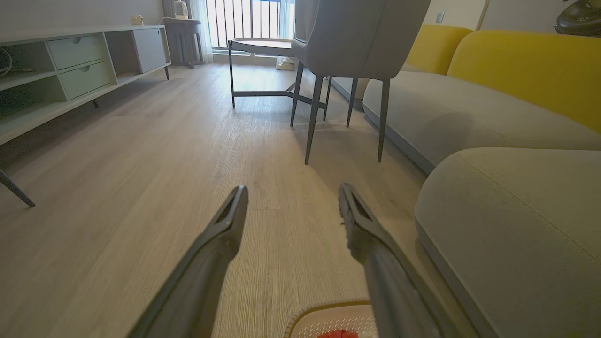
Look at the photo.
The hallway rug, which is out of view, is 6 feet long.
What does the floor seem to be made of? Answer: Wood or wood-look planks
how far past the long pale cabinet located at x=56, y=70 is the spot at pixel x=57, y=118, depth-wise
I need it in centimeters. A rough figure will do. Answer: 38
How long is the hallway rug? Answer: The hallway rug is 6 feet long.
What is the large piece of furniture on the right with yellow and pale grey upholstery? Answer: It is a sofa.
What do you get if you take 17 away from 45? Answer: Twenty-eight
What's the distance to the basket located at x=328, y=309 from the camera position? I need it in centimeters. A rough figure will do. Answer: 42
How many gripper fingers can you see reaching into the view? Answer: Two gripper fingers are in view.
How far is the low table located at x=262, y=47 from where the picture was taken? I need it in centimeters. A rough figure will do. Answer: 139
